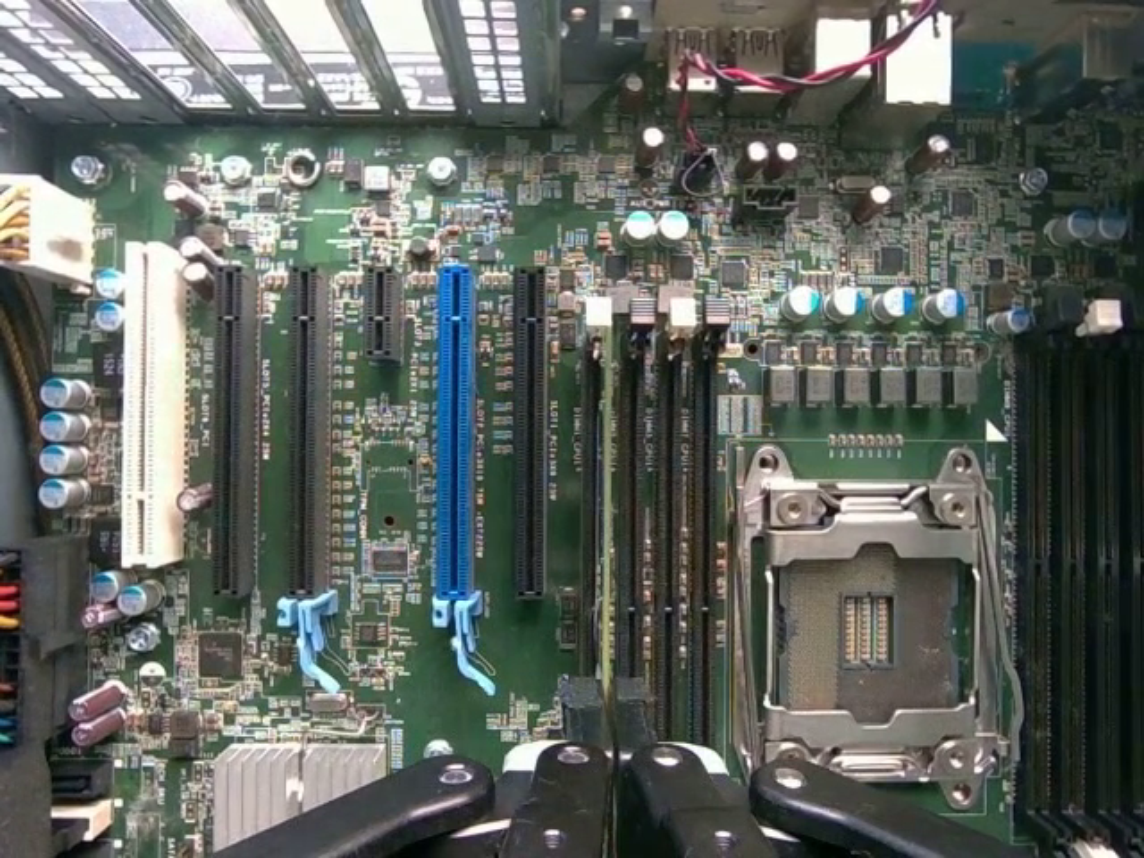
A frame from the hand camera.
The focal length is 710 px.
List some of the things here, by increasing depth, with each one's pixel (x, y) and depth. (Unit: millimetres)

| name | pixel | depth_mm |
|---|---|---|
| white PCI slot | [154, 336] | 188 |
| cylindrical capacitor | [179, 195] | 189 |
| cylindrical capacitor | [92, 705] | 189 |
| cylindrical capacitor | [56, 494] | 190 |
| cylindrical capacitor | [54, 460] | 190 |
| cylindrical capacitor | [58, 426] | 191 |
| cylindrical capacitor | [649, 140] | 191 |
| cylindrical capacitor | [58, 392] | 191 |
| cylindrical capacitor | [106, 726] | 192 |
| cylindrical capacitor | [874, 201] | 192 |
| cylindrical capacitor | [933, 151] | 193 |
| black PCIe slot | [235, 412] | 194 |
| cylindrical capacitor | [639, 227] | 194 |
| black PCIe slot | [529, 313] | 195 |
| cylindrical capacitor | [841, 306] | 196 |
| cylindrical capacitor | [944, 306] | 196 |
| cylindrical capacitor | [892, 306] | 197 |
| cylindrical capacitor | [799, 302] | 197 |
| cylindrical capacitor | [1016, 320] | 199 |
| cylindrical capacitor | [1076, 226] | 200 |

